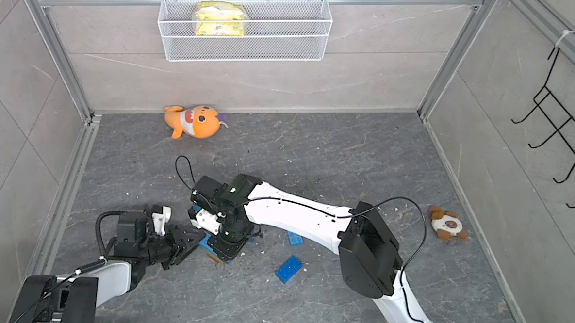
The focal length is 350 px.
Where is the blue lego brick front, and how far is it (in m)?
(289, 268), 0.868 m
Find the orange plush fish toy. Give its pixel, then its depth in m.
(202, 122), 1.085 m
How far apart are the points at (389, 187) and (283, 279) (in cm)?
43.4
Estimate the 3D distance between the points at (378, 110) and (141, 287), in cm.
95.5
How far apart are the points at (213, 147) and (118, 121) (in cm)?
34.6
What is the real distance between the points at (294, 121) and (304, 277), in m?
0.529
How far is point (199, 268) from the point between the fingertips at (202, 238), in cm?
7.8
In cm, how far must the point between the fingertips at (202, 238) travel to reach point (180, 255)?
8.9
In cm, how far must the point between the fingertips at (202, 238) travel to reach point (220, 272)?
9.6
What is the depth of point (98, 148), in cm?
114.3
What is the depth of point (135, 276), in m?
0.682
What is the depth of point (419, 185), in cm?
104.7
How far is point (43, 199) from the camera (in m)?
1.072
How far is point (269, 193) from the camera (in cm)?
62.3
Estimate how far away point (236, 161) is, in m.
1.101
